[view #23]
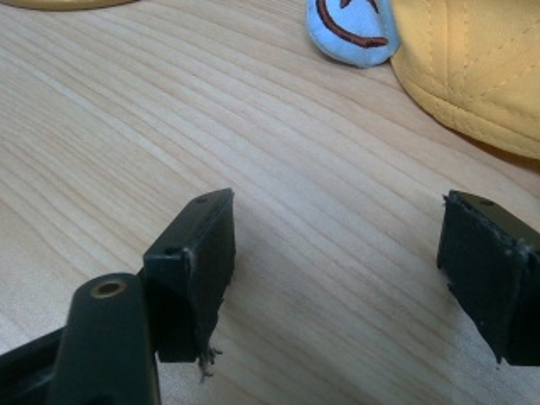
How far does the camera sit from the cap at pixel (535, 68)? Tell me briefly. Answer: It's 10.1 centimeters away.
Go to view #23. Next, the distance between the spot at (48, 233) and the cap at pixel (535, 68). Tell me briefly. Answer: Best guess: 15.6 centimeters.
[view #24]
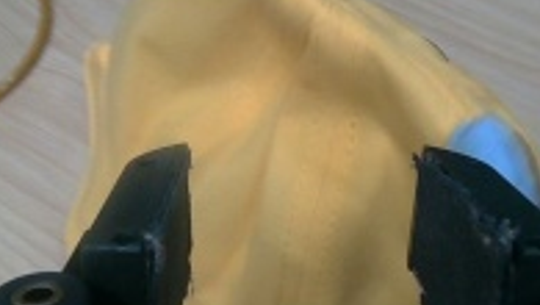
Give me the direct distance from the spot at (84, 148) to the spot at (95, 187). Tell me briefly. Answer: Around 2.9 centimeters, point to point.
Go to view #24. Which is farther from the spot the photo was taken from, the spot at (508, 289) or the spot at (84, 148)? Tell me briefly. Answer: The spot at (84, 148), I'd say.
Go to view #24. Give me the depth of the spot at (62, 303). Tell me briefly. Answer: Maybe 6.5 centimeters.
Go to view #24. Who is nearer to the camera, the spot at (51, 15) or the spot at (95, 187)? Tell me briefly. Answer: I'd say the spot at (95, 187).
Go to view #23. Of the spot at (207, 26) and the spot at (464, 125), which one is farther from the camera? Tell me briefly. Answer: My answer is the spot at (207, 26).
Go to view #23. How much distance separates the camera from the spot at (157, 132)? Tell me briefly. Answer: That's 13.7 centimeters.
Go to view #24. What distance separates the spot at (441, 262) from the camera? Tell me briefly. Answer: The spot at (441, 262) sits about 9.1 centimeters away.
